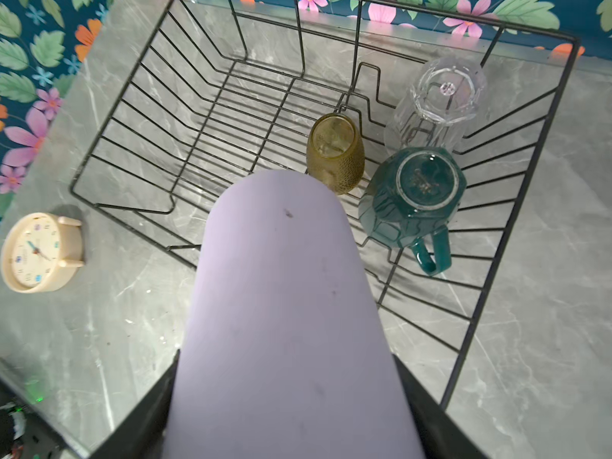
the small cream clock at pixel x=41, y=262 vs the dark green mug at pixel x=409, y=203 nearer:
The dark green mug
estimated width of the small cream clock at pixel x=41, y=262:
13.5 cm
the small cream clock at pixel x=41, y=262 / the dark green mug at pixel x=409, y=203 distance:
55.1 cm
